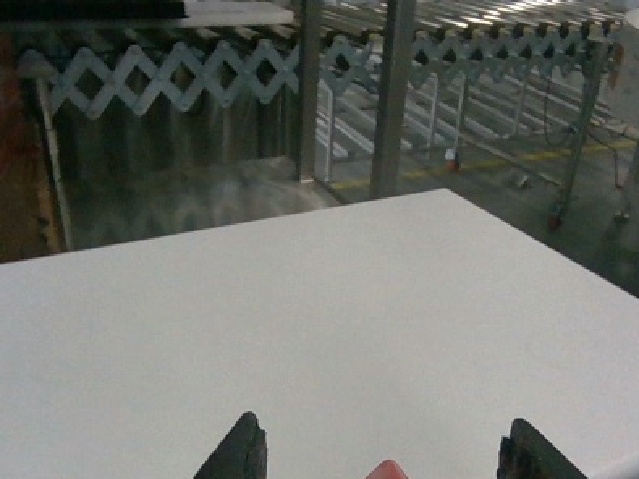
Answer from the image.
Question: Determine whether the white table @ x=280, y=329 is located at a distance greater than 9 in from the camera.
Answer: yes

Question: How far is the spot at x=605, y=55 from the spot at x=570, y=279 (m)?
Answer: I get 1.927 m.

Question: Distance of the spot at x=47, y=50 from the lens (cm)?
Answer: About 158.5 cm from the camera.

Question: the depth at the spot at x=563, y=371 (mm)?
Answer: Roughly 559 mm from the viewpoint.

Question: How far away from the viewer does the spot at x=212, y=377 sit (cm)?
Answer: The camera is 53.0 cm from the spot at x=212, y=377.

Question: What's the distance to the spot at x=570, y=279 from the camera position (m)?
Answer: 0.707 m or so.

